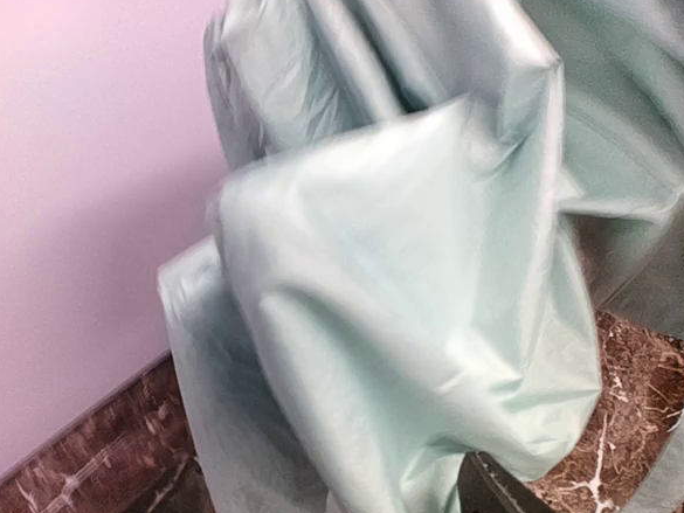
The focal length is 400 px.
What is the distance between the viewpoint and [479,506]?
0.077 metres

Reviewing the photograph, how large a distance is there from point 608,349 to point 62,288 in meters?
0.757

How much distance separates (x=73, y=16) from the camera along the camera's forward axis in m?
0.377

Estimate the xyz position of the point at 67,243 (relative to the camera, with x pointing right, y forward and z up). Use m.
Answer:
(-0.363, 0.445, 0.019)

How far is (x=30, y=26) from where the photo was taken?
335 millimetres

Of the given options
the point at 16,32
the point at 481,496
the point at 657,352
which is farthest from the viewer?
the point at 657,352

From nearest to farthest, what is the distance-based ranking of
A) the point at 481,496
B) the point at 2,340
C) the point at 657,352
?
the point at 481,496 < the point at 2,340 < the point at 657,352

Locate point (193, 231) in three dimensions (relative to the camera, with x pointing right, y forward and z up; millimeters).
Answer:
(-240, 619, 41)

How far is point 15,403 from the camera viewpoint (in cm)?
39.3

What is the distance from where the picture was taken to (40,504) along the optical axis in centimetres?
34.1

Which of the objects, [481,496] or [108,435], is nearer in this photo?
[481,496]

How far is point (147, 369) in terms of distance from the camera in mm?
569

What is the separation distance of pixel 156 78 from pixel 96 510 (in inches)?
23.15

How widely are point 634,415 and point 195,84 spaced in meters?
0.769

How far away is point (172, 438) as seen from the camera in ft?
1.466

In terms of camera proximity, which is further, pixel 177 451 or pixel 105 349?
pixel 105 349

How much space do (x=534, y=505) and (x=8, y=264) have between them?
55.4cm

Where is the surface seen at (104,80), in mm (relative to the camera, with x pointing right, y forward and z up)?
(-319, 443, 243)

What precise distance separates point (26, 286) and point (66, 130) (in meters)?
0.210

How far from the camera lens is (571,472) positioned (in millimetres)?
332

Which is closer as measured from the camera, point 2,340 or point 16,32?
point 16,32

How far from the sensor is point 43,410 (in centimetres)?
42.9

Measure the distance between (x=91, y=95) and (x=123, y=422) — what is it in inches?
17.85
